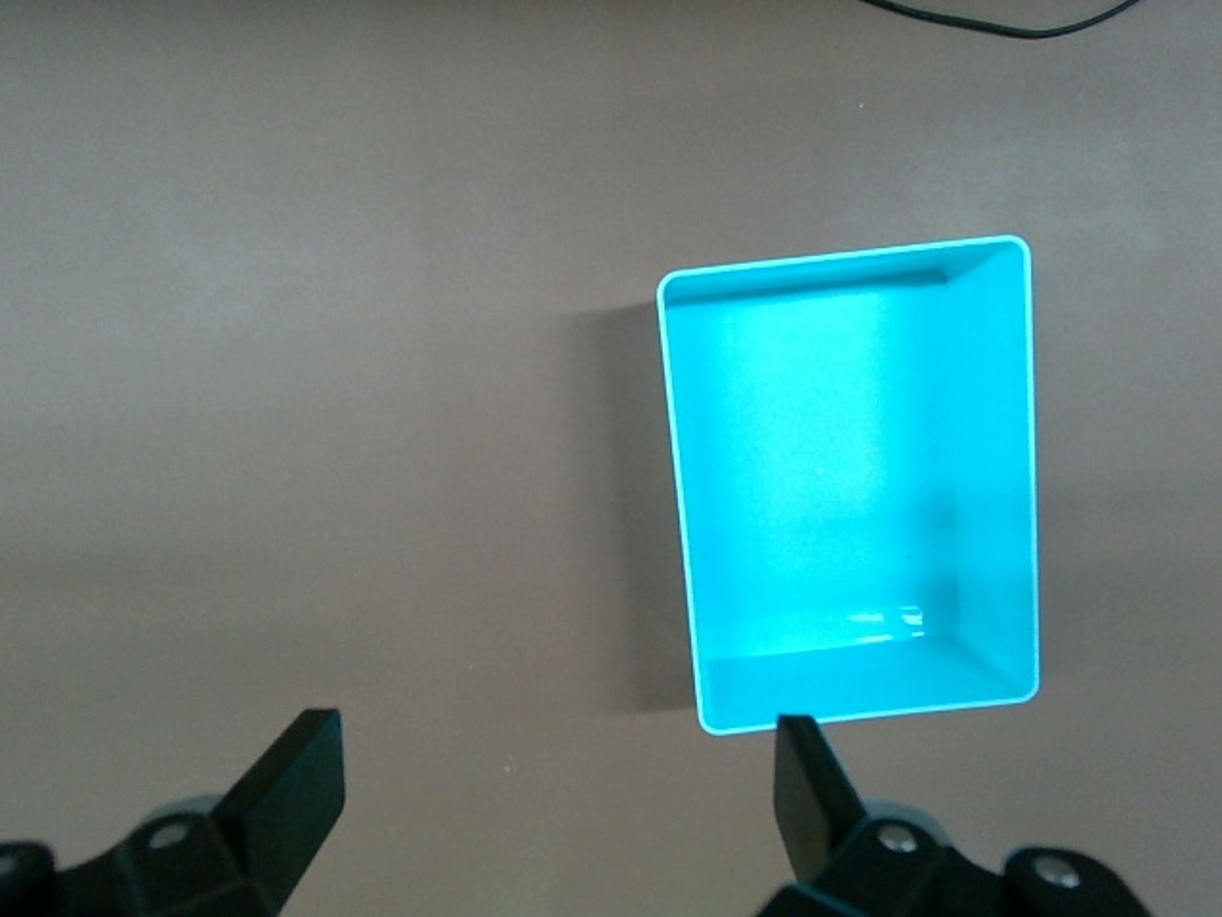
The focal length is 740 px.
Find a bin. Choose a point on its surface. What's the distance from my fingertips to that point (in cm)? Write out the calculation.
Where the fingertips would meet: at (567, 730), depth ≈ 16.4 cm
Bin: at (993, 459), depth ≈ 53.8 cm
Ahead = object depth - fingertip depth = 53.8 - 16.4 = 37.4 cm
Right of the fingertips ≈ 28.8 cm
Down from the fingertips ≈ -6.1 cm
Total distance = √(ahead² + right² + down²) = √(37.4² + 28.8² + (-6.1)²) = 47.6 cm
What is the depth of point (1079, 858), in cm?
9.8
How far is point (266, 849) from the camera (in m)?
0.117
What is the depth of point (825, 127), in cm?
55.9
